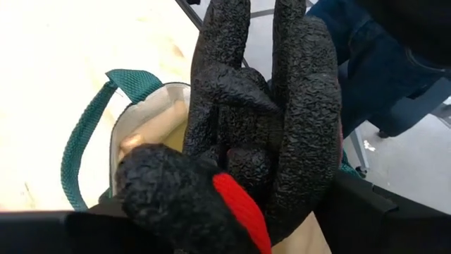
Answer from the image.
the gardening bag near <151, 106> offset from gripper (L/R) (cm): 6 left
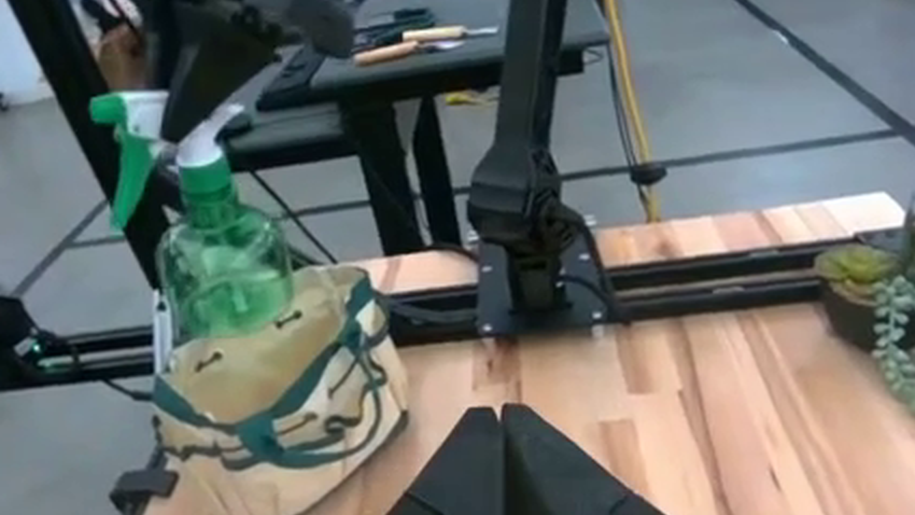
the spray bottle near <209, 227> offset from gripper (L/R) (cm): 15 left
